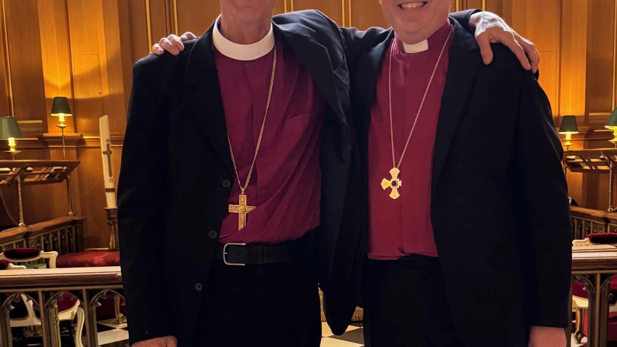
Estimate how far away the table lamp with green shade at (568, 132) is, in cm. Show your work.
Edges: (565, 115), (570, 147)
Actual size ≈ 36.8 cm
Size in the image = √((570 - 565)² + (147 - 115)²) = 32 px
Focal length ≈ 730 px
Depth = focal length · actual size / size in the image = 730 · 36.8 / 32 = 839.5 cm
